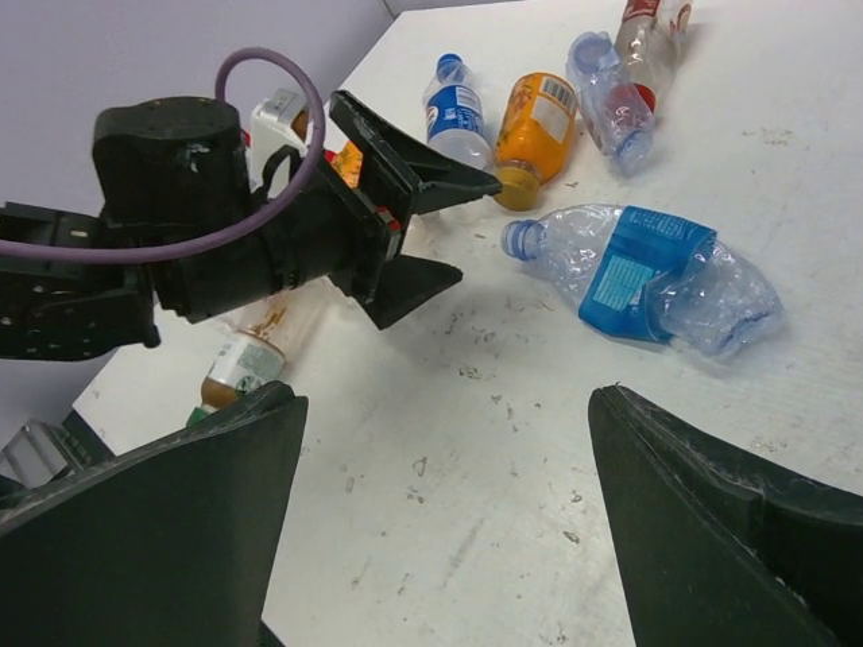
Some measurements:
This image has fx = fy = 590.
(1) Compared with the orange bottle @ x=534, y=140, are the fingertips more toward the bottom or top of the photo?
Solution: Bottom.
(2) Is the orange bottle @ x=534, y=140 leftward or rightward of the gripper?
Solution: Right.
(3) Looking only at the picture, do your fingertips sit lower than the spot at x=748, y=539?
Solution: No.
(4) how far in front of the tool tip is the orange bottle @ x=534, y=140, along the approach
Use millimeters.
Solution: 354 mm.
